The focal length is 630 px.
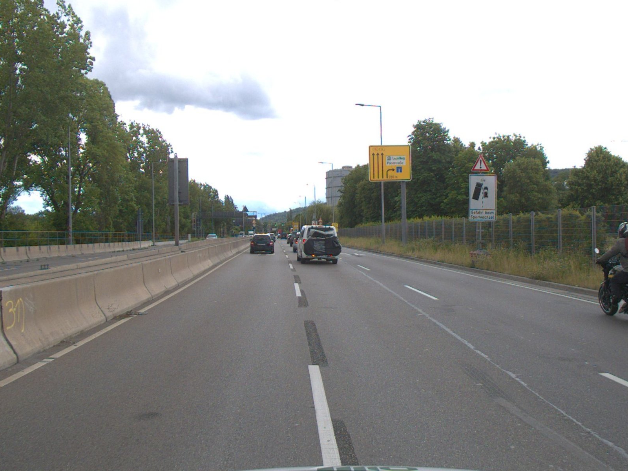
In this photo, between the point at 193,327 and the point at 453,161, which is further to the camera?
the point at 453,161

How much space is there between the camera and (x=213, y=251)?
2985 cm

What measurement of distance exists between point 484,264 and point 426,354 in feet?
57.5

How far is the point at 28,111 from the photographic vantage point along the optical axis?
40.8 m

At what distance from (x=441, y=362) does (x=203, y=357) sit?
2.93m

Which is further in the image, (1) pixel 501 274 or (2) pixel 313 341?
(1) pixel 501 274

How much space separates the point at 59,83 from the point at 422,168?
43.9 m

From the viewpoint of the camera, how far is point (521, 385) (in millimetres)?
6495

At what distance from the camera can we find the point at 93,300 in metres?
10.8

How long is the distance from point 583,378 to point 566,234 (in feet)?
59.4

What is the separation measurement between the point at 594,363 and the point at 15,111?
153 feet

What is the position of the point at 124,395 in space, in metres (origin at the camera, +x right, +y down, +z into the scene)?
(-1.81, 1.45, 6.10)

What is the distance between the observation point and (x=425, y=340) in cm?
911

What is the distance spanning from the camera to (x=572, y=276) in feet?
58.0

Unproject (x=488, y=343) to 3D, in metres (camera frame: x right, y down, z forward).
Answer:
(2.48, 1.46, 8.95)

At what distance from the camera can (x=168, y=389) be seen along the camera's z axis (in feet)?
20.9

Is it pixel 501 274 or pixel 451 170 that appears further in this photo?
pixel 451 170

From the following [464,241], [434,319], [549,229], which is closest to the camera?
[434,319]

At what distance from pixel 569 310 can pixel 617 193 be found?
6289cm

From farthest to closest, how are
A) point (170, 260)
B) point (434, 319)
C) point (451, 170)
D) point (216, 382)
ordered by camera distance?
point (451, 170) → point (170, 260) → point (434, 319) → point (216, 382)

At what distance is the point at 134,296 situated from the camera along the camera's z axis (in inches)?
515

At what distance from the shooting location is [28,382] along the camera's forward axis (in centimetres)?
663

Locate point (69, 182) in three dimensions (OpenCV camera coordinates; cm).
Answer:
(-2337, -484, 6133)
